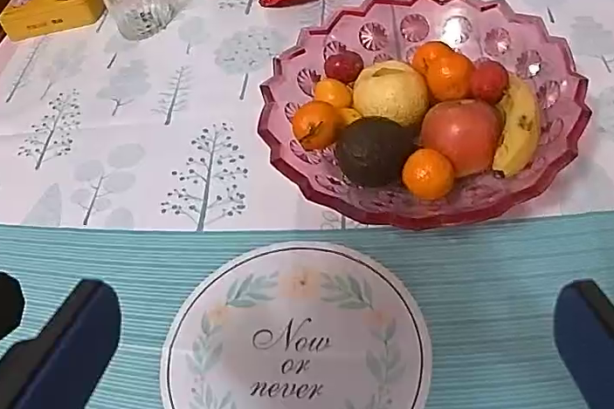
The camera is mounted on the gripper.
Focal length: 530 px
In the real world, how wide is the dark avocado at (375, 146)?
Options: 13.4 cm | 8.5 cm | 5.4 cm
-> 5.4 cm
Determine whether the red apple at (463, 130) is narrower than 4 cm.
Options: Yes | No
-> No
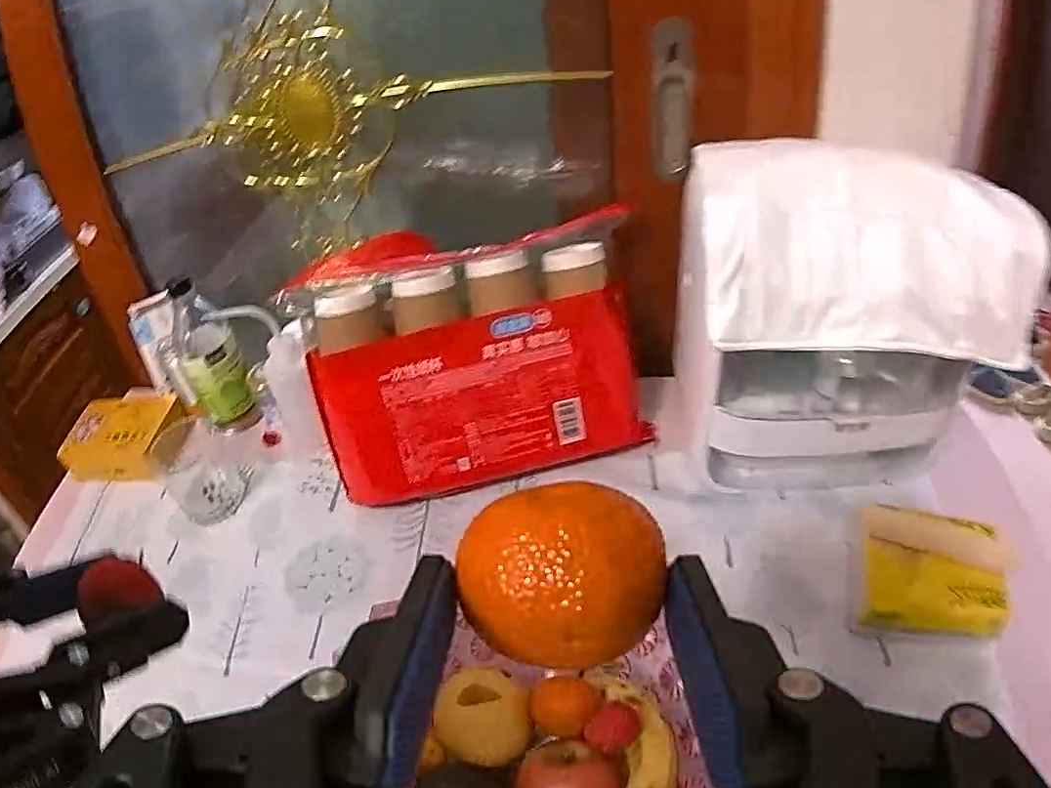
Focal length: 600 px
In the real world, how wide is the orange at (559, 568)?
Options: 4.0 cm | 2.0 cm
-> 4.0 cm
